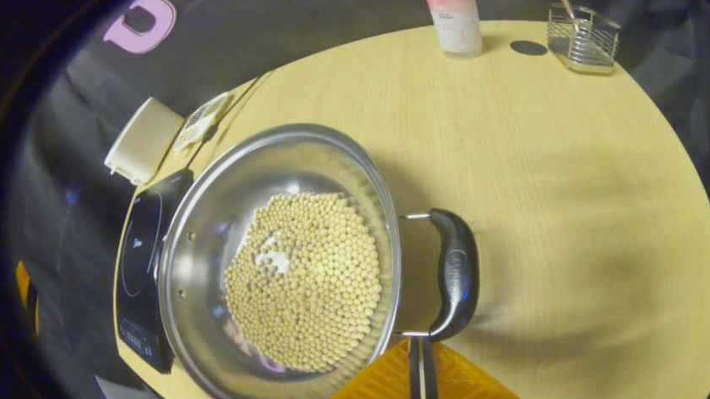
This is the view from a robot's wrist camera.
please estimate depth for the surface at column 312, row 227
26.1cm

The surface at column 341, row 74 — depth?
41.3cm

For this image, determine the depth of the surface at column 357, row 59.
42.7cm

